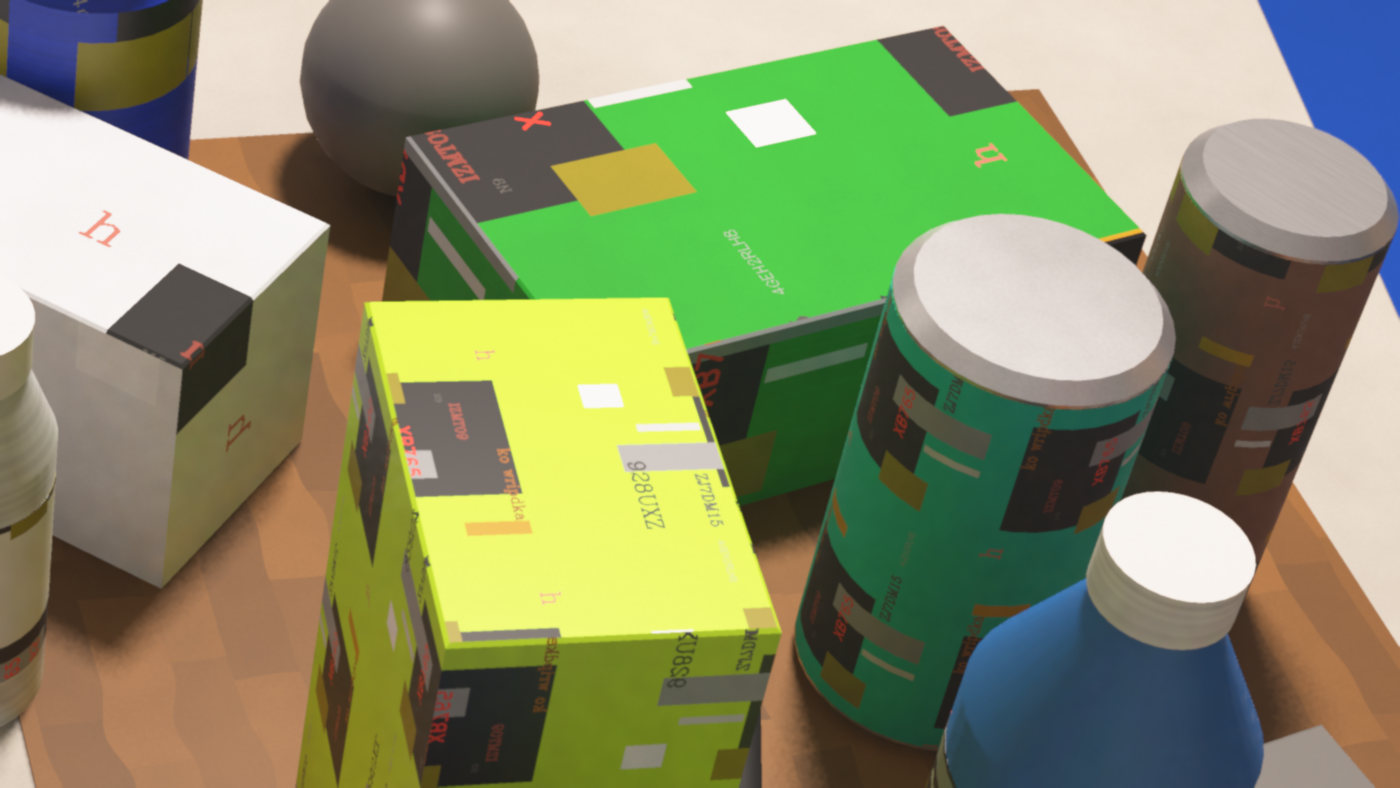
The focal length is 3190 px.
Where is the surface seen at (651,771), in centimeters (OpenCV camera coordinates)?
(-0.9, 7.2, 60.8)

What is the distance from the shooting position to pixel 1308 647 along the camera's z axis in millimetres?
833

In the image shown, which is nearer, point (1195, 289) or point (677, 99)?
point (1195, 289)

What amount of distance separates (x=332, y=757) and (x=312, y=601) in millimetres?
101

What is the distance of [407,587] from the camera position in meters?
0.60

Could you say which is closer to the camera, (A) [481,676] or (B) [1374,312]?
(A) [481,676]

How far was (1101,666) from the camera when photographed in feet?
2.02

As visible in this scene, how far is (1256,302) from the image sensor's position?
2.455ft

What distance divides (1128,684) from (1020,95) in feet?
1.35

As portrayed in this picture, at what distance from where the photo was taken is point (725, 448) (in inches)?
32.03

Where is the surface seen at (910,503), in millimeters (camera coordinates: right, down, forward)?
(48, 25, 732)

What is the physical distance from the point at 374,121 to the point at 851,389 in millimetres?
152

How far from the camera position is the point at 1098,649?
24.31 inches

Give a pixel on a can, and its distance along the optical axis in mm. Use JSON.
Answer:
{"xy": [1257, 310], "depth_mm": 750}

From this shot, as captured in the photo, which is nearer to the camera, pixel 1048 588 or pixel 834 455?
pixel 1048 588

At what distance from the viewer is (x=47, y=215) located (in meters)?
0.76

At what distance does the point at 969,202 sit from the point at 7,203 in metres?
0.25

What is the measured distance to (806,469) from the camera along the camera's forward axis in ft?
2.75
